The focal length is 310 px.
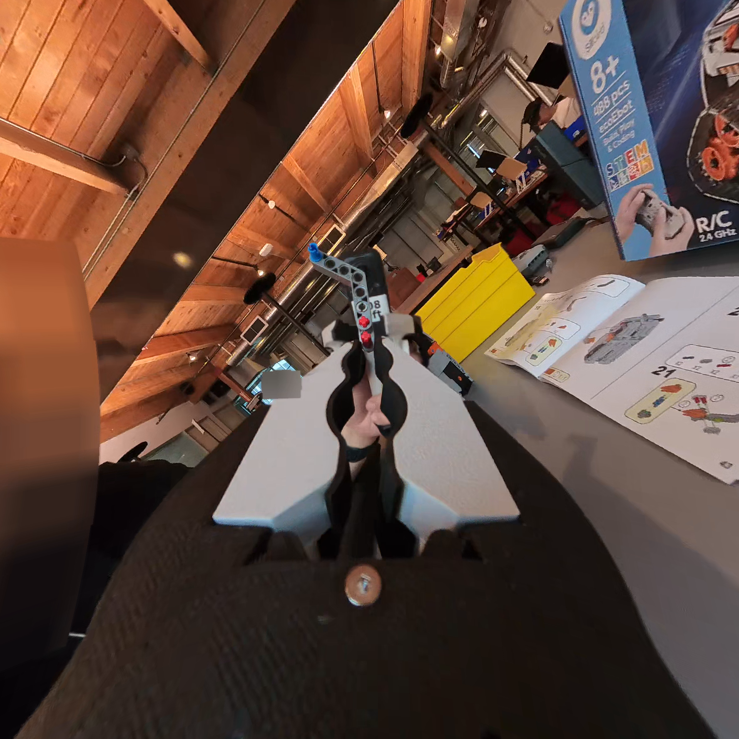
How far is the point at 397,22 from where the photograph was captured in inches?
154.78

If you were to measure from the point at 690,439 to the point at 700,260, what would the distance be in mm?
193

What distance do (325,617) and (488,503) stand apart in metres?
0.039

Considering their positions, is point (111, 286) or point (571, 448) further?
point (111, 286)

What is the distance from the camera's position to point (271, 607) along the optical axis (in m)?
0.048

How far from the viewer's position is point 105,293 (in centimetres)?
307.9

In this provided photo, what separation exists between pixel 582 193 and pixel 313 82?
9.905 feet

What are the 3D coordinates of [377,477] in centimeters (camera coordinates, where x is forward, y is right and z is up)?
(42.1, 1.0, -14.7)

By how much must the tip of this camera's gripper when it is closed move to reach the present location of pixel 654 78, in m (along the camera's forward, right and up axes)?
(0.061, 0.198, 0.187)

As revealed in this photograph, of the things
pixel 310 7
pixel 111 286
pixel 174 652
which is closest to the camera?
pixel 174 652

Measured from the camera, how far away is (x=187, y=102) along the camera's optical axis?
2.606 m

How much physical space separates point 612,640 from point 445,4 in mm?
6152

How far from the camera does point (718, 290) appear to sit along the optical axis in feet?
0.689

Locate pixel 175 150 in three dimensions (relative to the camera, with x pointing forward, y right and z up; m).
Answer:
(2.693, -1.683, 1.900)

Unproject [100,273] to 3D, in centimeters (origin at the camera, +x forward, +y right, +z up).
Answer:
(297.5, -257.9, 92.5)

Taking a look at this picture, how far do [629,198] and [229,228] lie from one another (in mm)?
3297

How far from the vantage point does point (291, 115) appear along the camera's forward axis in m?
2.671

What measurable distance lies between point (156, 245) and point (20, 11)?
57.98 inches

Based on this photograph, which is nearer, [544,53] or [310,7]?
[544,53]

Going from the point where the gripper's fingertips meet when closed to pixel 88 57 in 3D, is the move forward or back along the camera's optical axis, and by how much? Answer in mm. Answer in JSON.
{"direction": "forward", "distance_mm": 1936}

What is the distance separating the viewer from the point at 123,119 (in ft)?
8.290

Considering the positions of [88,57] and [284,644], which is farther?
[88,57]

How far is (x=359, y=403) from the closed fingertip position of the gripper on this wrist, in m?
0.151

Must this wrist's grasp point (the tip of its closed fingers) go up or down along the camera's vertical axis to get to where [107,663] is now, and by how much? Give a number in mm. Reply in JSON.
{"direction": "down", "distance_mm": 56}

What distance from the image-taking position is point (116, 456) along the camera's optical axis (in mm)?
4960

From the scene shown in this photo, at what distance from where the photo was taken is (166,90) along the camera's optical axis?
2587 millimetres

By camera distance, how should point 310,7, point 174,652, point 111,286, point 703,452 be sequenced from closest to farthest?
point 174,652 → point 703,452 → point 310,7 → point 111,286
